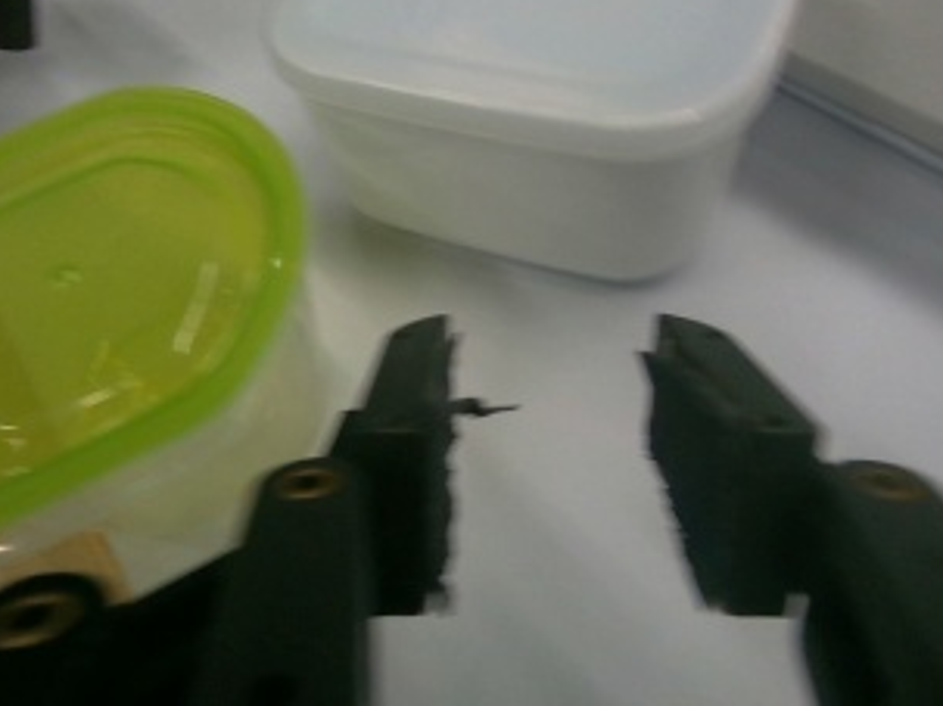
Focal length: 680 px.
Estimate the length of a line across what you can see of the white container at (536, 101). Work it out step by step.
Physical size ~ 10.2 cm
Edge pixels: (315, 119), (748, 119)
Size in pixels = 748 - 315 = 433 px
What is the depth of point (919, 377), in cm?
16.7
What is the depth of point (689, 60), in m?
0.144
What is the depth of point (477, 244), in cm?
19.7
